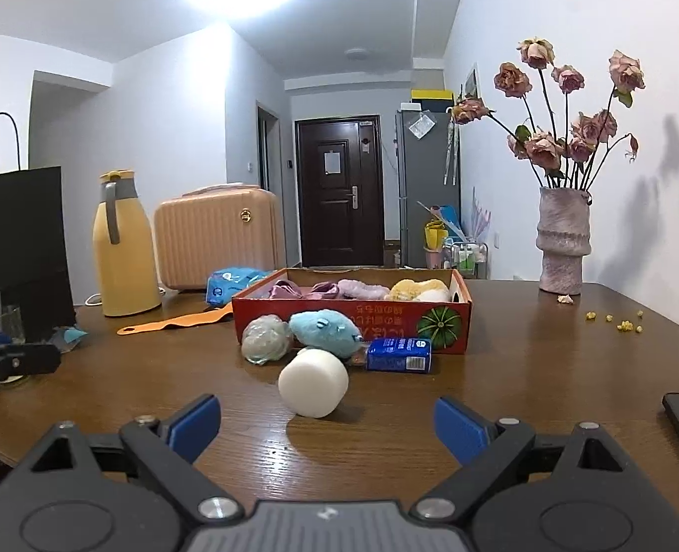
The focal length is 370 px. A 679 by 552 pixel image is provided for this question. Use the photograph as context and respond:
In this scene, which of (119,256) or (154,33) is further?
(154,33)

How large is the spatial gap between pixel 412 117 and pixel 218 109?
66.87 inches

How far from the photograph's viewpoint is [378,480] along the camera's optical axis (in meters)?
0.242

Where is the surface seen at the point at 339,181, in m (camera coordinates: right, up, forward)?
(0.001, 1.300, 4.993)

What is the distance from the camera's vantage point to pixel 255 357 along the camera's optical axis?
449 millimetres

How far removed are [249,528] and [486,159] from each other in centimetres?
248.1

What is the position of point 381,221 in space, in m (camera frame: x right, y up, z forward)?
(0.581, 0.749, 5.027)

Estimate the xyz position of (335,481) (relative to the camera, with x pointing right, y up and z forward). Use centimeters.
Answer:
(-0.2, -15.0, 24.2)

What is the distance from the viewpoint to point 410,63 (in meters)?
3.983

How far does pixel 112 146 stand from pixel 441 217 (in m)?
3.138

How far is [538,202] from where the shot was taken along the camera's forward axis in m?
1.387

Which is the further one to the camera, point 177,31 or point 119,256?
point 177,31

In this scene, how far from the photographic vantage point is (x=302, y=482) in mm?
242

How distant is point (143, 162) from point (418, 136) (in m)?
2.523

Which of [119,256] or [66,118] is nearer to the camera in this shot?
[119,256]

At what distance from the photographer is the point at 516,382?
1.222 feet

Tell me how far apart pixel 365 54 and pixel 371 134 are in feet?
4.003

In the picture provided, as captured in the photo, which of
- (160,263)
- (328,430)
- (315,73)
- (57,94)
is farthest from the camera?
(315,73)

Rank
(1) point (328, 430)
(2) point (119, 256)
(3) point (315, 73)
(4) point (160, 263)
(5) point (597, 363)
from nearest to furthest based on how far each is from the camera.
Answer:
(1) point (328, 430) < (5) point (597, 363) < (2) point (119, 256) < (4) point (160, 263) < (3) point (315, 73)

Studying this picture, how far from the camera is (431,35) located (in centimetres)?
287.9

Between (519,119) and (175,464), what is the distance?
72.23 inches

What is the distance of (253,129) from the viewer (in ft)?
11.623

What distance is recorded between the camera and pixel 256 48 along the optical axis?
11.214 ft
